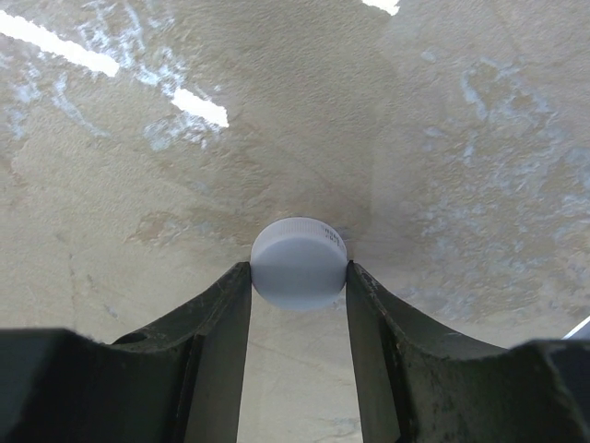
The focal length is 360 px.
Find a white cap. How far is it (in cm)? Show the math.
Position in the image: (298, 262)
Edges: (251, 263), (347, 263)
Size in the image = 347 − 251 = 96 px
True size ≈ 3.6 cm
Depth = focal length × true size / size in the image = 360 × 3.6 / 96 = 13.5 cm
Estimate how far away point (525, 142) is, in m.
0.13
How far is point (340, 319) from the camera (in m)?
0.17
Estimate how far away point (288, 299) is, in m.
0.14
